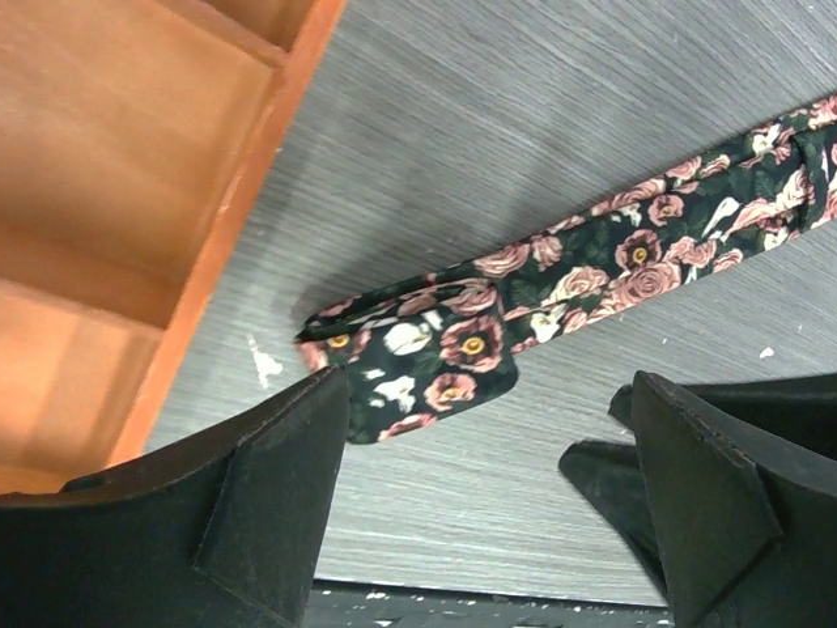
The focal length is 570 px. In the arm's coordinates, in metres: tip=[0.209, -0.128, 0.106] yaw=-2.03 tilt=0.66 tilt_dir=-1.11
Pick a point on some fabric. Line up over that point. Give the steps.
Fabric: pixel (427, 336)
Going straight down, the gripper lands at: (422, 317)
Error right in the image ~ 0.001 m
Error up in the image ~ -0.007 m
Image right, in the arm's axes = (cos(yaw), sin(yaw)) = (cos(-2.03), sin(-2.03)) = (-0.443, -0.896)
Image up, in the arm's axes = (-sin(yaw), cos(yaw)) = (0.896, -0.443)
Move = error right * image right + error up * image up = 0.001 * (-0.443, -0.896) + (-0.007) * (0.896, -0.443) = (-0.007, 0.002) m
New position = tip + move = (0.209, -0.128) + (-0.007, 0.002) = (0.202, -0.126) m
Length of the move = sqrt((-0.007)**2 + 0.002**2) = 0.007 m
Lined up already (within 0.02 m)? 0.007 < 0.02, so yes
